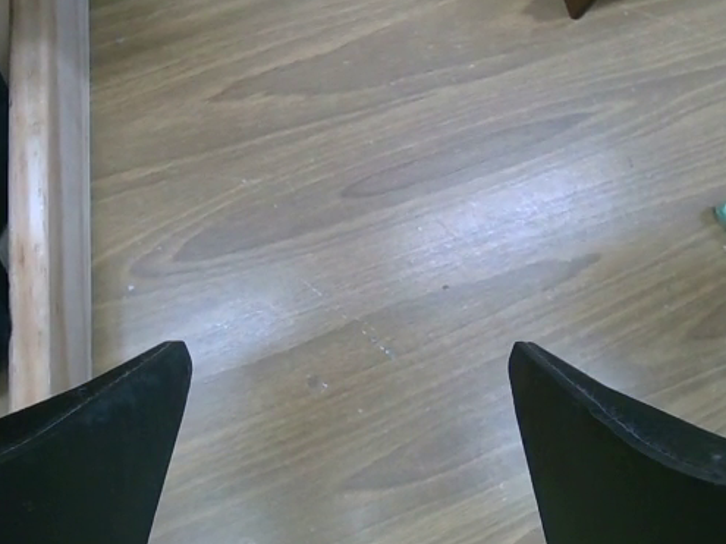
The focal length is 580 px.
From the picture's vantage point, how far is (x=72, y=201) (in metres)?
0.280

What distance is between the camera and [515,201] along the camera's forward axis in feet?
1.080

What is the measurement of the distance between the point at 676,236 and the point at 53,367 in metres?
0.339

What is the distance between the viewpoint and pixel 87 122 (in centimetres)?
30.4

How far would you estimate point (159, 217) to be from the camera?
1.008 ft

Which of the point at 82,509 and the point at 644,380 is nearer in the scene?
the point at 82,509

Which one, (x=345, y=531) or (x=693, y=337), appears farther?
(x=693, y=337)

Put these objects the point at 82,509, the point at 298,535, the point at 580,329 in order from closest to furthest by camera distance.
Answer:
the point at 82,509 < the point at 298,535 < the point at 580,329

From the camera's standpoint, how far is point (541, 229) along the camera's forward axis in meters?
0.329

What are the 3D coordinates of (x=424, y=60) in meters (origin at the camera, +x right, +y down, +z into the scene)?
(0.036, -0.122, 0.332)

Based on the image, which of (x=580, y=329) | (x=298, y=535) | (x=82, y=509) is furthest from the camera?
(x=580, y=329)

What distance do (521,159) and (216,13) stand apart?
19.1 centimetres

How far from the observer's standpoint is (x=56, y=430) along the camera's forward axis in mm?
90

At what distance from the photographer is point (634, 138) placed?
341 millimetres

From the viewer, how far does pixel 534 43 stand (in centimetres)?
34.1

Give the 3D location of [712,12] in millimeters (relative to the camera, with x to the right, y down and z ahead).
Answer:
(219, -163, 356)

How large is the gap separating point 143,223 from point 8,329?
0.087 m

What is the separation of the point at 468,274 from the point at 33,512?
264 millimetres

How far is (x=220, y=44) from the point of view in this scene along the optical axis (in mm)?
321

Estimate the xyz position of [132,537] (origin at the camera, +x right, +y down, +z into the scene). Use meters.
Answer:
(-0.047, 0.054, 0.116)

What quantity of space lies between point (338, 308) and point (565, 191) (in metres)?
0.149

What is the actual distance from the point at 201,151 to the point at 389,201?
106 mm

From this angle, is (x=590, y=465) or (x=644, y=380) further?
(x=644, y=380)
